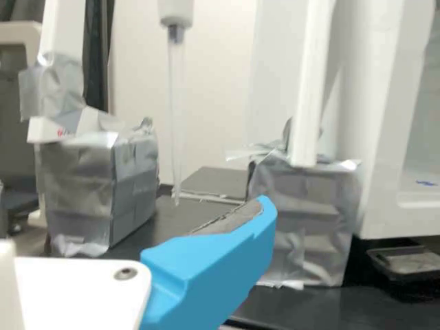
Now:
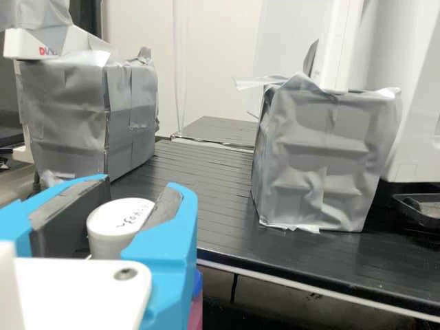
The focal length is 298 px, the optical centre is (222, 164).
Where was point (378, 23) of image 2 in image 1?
[342, 102]
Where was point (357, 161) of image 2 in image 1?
[330, 223]
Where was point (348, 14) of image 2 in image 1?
[310, 105]
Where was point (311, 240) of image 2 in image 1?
[295, 297]
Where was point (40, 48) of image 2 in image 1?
[58, 131]
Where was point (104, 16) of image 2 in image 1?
[110, 77]
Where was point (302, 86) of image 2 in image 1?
[277, 162]
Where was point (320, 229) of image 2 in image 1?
[304, 285]
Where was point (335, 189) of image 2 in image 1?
[314, 248]
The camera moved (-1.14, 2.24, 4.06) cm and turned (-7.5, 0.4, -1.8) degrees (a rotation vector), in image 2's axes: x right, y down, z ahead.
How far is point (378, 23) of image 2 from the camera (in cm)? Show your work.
Same point in image 1: (342, 102)
Lens distortion: small
Without the rotation = (342, 102) rotated by (7.5, -0.4, 1.8) degrees = (346, 64)
Shift in y = 64 - 23 = 41 px
Pixels from centre = 64 - 164 = -100 px
Depth = (focal length * move down - pixels from centre * move ahead) / shift = (298 * 2.24 - (-100) * 4.06) / 41 = (667.52 - (-406)) / 41 = 1073.52 / 41 = 26.2 cm
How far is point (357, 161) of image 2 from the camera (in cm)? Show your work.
Same point in image 1: (330, 223)
Lens distortion: small
Without the rotation = (330, 223) rotated by (7.5, -0.4, 1.8) degrees = (325, 186)
Shift in x = 325 - 357 = -32 px
Pixels from centre = 325 - 222 = 103 px
Depth = (focal length * move right - pixels from centre * move ahead) / shift = (298 * (-1.14) - 103 * 4.06) / (-32) = (-339.72 - 418.18) / (-32) = -757.9 / (-32) = 23.7 cm
